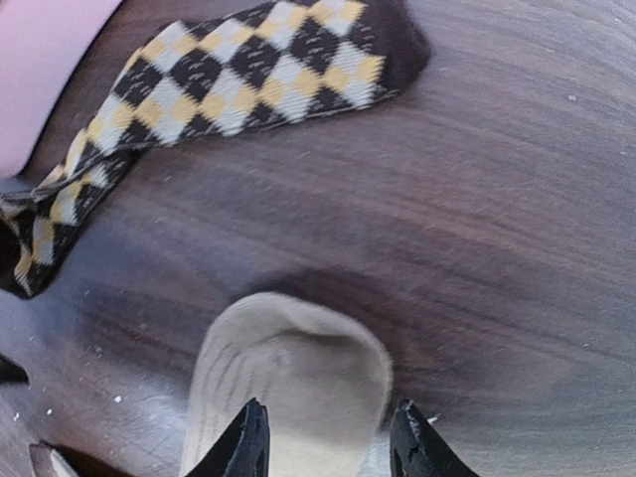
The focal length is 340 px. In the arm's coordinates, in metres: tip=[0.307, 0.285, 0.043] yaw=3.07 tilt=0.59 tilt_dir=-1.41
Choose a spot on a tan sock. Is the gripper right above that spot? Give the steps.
Tan sock: pixel (290, 353)
Going straight down, the gripper lands at: (339, 391)
Error right in the picture: about -0.018 m
Error up in the picture: about 0.015 m
Picture right, in the arm's axes = (cos(yaw), sin(yaw)) = (cos(3.07), sin(3.07)) = (-0.997, 0.072)
Picture up, in the arm's axes = (-sin(yaw), cos(yaw)) = (-0.072, -0.997)
Move = error right * picture right + error up * picture up = -0.018 * (-0.997, 0.072) + 0.015 * (-0.072, -0.997) = (0.017, -0.016) m
Target = tip + move = (0.307, 0.285) + (0.017, -0.016) = (0.324, 0.269) m
Distance to move = sqrt(0.017^2 + (-0.016)^2) = 0.023 m
Lined up (within 0.02 m)? 0.023 >= 0.02, so no
